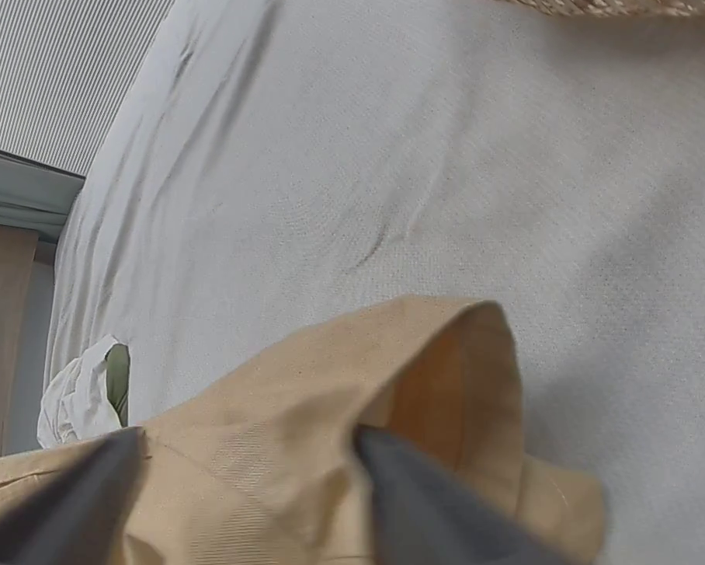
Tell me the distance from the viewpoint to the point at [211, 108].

40.9 cm

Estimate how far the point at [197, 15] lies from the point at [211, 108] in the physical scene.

32.3 cm

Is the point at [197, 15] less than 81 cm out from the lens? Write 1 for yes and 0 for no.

1

